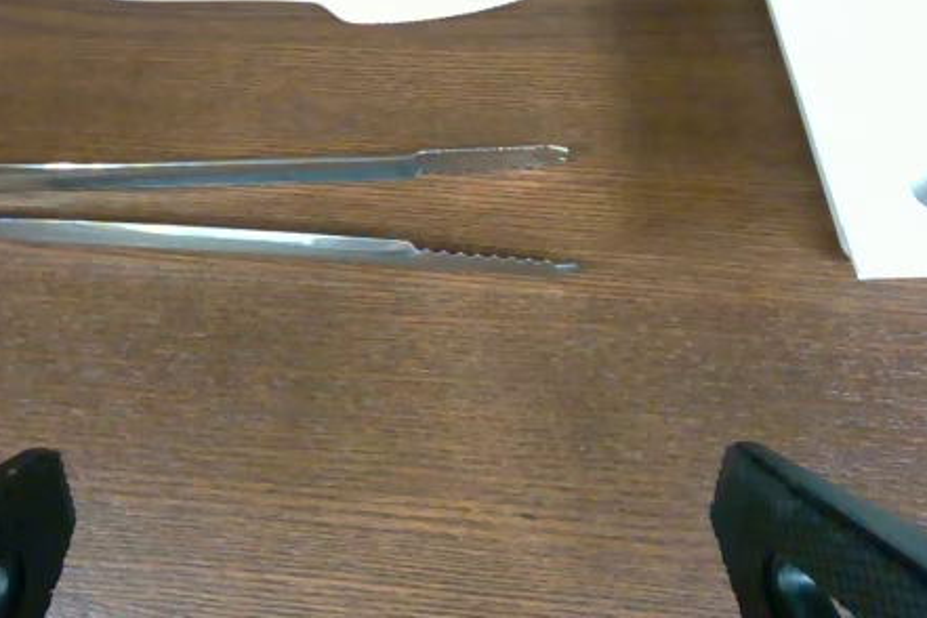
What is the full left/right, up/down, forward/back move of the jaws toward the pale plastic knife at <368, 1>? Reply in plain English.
About 1.1 centimeters left, 3.9 centimeters up and 21.0 centimeters forward.

